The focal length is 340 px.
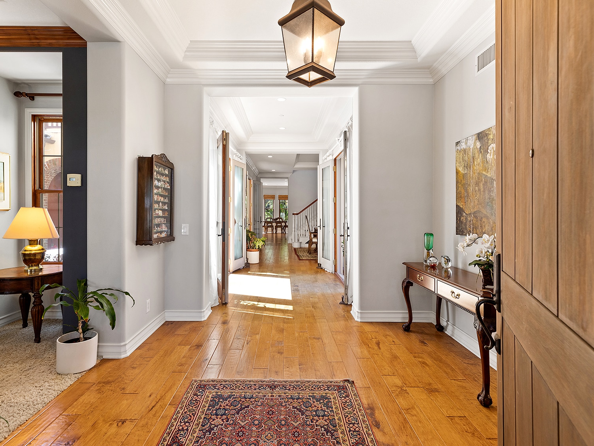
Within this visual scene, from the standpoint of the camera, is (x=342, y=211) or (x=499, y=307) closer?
(x=499, y=307)

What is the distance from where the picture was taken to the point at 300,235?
11.4 metres

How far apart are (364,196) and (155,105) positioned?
8.21 feet

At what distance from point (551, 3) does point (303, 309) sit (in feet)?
13.2

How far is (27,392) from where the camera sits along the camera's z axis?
7.40ft

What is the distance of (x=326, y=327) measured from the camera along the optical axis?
12.2ft

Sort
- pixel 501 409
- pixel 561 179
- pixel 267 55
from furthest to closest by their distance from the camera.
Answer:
pixel 267 55 > pixel 501 409 > pixel 561 179

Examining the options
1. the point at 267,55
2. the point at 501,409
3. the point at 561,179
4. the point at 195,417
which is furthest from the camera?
the point at 267,55

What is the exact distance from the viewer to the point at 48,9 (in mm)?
2664

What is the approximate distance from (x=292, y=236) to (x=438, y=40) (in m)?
8.72

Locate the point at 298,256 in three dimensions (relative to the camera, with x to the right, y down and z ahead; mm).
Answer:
(33, 936, 9568)

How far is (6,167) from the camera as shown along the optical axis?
3630mm

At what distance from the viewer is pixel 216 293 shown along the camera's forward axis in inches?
180

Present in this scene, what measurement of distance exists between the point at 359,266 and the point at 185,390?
2265mm

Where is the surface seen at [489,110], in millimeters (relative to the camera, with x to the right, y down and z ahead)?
(1582, -930, 2853)

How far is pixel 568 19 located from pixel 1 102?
487 centimetres

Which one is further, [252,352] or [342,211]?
[342,211]

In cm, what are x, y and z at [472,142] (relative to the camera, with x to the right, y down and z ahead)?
(156, -71, 309)

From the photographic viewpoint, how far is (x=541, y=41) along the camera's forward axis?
80 centimetres

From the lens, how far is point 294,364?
2782 millimetres

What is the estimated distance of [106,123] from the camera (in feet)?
9.36

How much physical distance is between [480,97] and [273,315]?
3.11m
